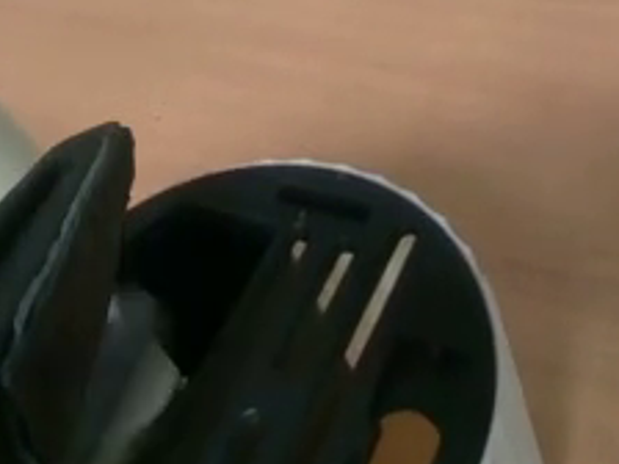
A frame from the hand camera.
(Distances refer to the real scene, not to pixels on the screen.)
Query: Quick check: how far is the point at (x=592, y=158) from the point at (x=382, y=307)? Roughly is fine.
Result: 12 inches.
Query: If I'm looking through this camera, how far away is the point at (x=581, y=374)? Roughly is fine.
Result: 17 inches.
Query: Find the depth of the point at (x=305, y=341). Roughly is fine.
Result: 10 inches.
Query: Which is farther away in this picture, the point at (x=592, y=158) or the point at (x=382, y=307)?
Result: The point at (x=592, y=158).
